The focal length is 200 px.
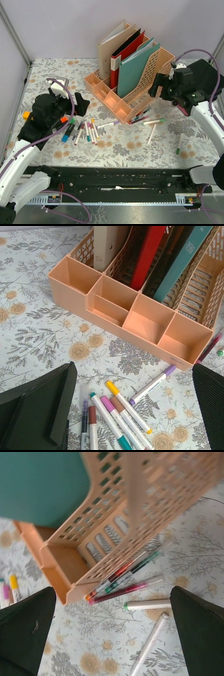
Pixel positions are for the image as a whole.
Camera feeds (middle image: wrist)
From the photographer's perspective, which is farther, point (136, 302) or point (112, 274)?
point (112, 274)

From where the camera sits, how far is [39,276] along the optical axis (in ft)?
1.603

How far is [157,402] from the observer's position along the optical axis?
1.265 ft

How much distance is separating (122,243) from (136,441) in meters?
0.402

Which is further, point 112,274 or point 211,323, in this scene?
point 112,274

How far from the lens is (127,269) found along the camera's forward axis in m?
0.515

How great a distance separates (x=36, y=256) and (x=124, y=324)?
0.944ft

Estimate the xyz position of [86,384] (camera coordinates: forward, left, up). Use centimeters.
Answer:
(38.9, 4.7, -8.9)

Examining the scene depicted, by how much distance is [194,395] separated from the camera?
0.399m

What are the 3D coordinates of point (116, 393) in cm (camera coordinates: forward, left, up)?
(37.8, -0.9, -10.5)

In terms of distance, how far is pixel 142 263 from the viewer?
0.348 metres

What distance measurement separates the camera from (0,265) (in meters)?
0.491

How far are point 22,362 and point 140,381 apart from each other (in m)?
0.227

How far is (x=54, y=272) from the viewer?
40.0 cm

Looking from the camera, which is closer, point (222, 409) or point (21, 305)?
point (222, 409)

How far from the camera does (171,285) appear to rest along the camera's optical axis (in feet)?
1.110
